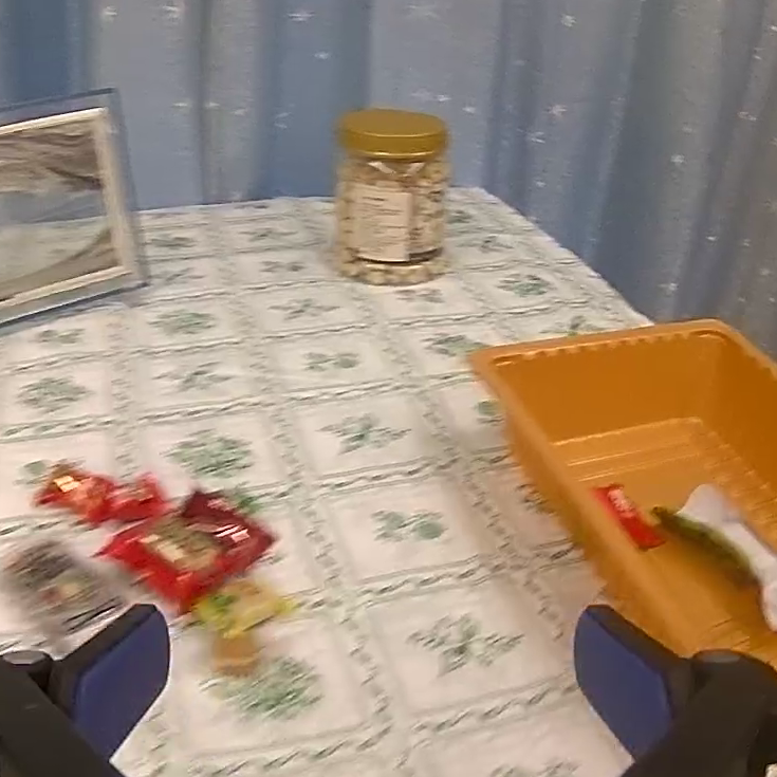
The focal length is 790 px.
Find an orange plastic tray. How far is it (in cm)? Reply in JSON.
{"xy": [661, 412], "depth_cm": 53.2}
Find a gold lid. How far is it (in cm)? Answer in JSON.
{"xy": [362, 131], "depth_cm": 63.3}
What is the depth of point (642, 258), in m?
1.085
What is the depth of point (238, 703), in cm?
34.1
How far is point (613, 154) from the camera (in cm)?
104.2
